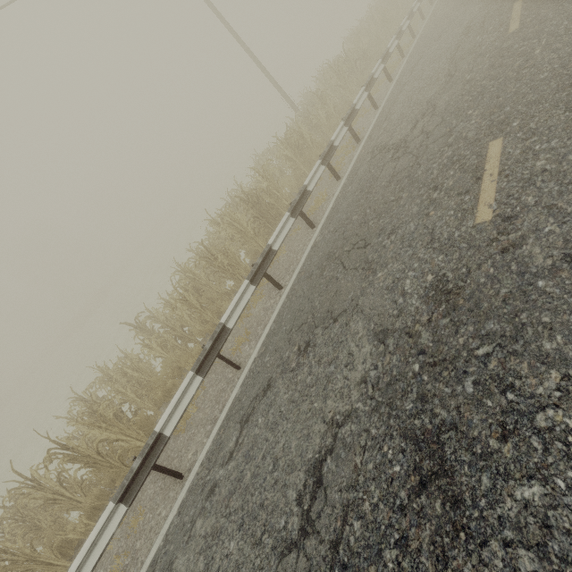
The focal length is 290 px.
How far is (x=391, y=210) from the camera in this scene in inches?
200

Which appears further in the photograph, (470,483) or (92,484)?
(92,484)

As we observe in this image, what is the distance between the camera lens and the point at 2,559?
510 centimetres

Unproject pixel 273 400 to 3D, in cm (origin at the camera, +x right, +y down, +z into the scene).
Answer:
(-19, 169, 421)

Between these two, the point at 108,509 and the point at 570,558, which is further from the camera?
the point at 108,509

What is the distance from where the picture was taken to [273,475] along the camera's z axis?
3.38 metres

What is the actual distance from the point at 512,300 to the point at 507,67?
17.7 feet

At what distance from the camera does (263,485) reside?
3391 mm

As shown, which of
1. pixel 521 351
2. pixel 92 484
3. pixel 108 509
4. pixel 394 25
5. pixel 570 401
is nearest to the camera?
pixel 570 401

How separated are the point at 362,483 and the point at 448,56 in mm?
10352

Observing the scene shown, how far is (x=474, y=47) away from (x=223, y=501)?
35.0 feet

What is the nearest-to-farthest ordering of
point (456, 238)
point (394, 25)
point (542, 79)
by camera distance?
point (456, 238), point (542, 79), point (394, 25)

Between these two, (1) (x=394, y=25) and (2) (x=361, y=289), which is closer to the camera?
(2) (x=361, y=289)

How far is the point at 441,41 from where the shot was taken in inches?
361

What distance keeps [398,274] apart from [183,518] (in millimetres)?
4571

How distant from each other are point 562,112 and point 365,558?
5.56 m

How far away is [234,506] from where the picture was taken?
3.51 meters

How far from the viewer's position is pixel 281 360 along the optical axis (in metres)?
4.69

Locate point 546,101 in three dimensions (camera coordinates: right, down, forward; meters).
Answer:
(3.72, -2.63, 4.08)

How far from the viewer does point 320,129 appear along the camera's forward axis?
11.7 meters

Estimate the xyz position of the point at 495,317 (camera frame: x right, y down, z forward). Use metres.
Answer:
(2.00, 0.30, 2.72)
